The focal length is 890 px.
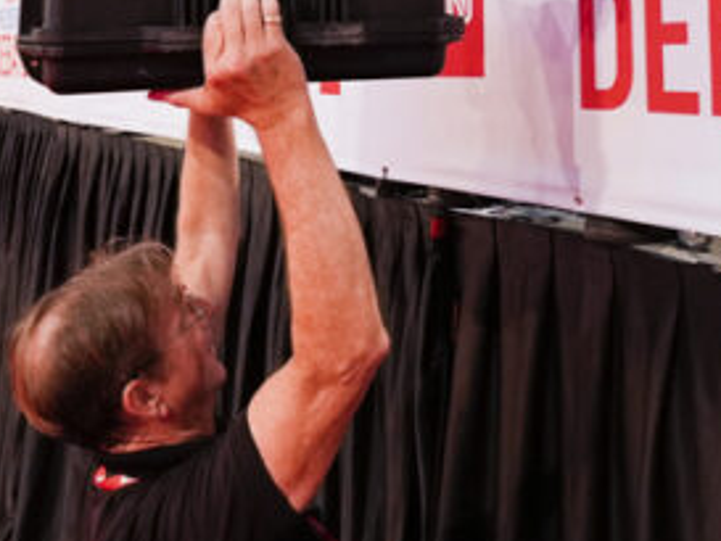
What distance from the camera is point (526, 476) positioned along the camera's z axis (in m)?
1.31

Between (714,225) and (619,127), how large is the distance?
6.4 inches

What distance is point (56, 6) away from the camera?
730 mm

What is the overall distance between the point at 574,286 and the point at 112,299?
0.62 meters

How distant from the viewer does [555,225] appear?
129 cm

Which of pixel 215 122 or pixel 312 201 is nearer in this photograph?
pixel 312 201

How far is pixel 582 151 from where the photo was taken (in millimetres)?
1152

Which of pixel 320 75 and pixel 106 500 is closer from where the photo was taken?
pixel 320 75

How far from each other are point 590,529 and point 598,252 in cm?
36

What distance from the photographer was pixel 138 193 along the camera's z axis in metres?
2.51

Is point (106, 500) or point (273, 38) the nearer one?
point (273, 38)

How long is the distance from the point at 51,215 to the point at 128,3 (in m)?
2.50

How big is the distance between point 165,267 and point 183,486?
275 mm

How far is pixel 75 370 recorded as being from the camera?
0.99 m

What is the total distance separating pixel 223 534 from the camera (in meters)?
0.93

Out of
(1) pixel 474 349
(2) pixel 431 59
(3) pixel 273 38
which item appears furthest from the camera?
(1) pixel 474 349

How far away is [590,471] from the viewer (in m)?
1.23

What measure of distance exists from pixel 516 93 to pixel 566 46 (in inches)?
4.4

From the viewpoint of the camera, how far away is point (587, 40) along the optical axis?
3.67 ft

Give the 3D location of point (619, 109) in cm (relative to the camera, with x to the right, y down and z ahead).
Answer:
(31, -20, 110)

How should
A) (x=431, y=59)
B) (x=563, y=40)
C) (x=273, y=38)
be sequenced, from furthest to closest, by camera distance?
(x=563, y=40) > (x=431, y=59) > (x=273, y=38)

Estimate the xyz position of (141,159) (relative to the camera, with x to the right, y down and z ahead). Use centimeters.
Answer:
(-64, -33, 252)

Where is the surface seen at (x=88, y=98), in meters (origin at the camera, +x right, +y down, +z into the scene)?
(-0.91, -0.57, 2.83)
